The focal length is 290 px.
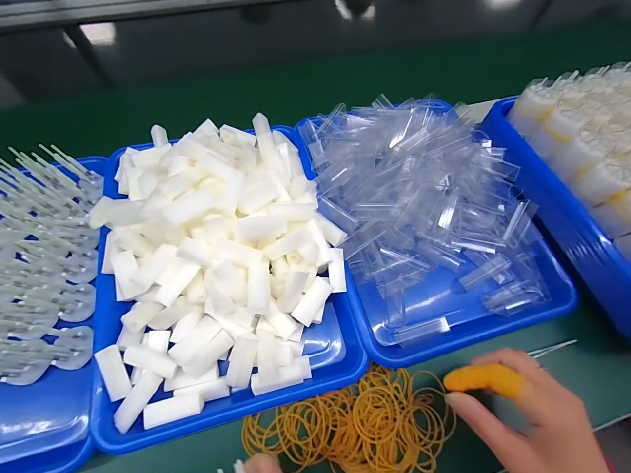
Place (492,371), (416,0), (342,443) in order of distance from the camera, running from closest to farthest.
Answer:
1. (492,371)
2. (342,443)
3. (416,0)

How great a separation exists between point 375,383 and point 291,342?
0.093 m

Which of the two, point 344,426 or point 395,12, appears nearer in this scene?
point 344,426

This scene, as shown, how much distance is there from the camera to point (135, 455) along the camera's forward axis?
66.9 cm

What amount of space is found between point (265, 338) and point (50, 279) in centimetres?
24.5

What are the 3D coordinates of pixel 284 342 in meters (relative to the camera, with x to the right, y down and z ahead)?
(-0.030, 0.102, 0.275)

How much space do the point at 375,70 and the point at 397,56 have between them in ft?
0.450

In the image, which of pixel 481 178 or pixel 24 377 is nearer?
pixel 24 377

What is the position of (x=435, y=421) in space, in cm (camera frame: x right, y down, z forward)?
(11.5, 17.7, 27.5)

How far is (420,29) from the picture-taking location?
1.676 m

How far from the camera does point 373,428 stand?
0.258m

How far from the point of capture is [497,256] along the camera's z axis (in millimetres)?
330

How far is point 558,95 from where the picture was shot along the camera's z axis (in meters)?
0.343

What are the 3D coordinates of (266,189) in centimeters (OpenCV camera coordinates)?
(-5.2, -5.0, 30.5)

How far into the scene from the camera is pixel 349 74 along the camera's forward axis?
1863mm

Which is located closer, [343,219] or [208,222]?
[208,222]

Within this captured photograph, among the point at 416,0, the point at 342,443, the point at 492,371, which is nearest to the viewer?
the point at 492,371

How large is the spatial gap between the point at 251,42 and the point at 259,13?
134mm

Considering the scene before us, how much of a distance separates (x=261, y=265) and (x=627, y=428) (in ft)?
5.065

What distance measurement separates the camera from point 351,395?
0.906ft

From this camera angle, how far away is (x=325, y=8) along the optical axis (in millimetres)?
1655

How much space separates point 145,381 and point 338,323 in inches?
7.39

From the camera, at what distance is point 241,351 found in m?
0.252
